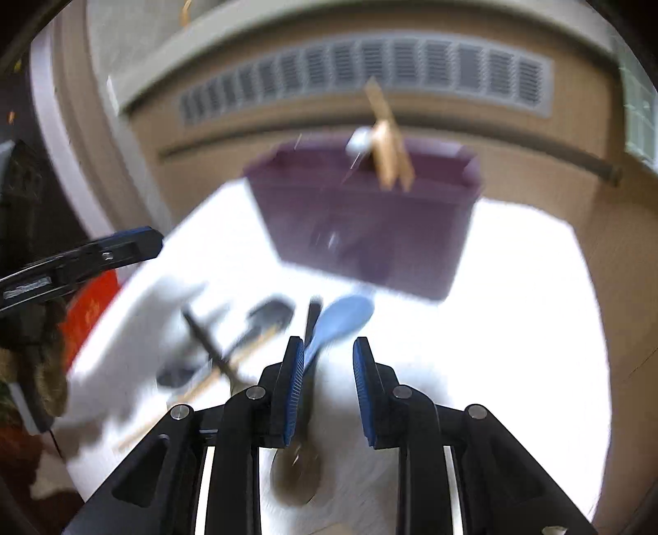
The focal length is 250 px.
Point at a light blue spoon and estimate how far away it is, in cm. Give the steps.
Position in the image: (348, 312)
Opposite edges: (320, 313), (339, 337)
Apparent size = √((339 - 320)² + (337 - 313)²) = 31 px
Real size ≈ 2.4 cm
Depth = focal length · real size / apparent size = 250 · 2.4 / 31 = 19.4 cm
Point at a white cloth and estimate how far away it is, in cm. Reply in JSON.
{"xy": [515, 340], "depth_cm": 15.9}
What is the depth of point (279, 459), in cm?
13.4
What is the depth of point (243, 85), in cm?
27.7
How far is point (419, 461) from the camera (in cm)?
4.7
